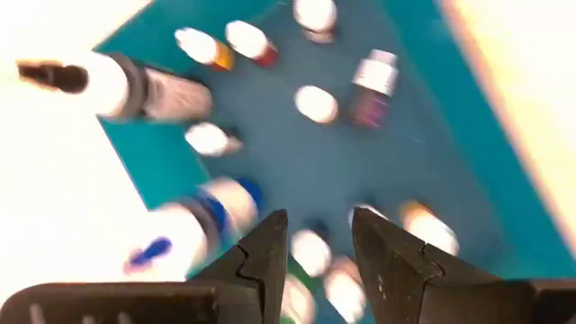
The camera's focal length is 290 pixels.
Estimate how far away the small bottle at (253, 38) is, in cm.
17.4
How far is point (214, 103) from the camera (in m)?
0.221
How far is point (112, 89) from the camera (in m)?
0.137
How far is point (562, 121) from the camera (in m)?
0.173
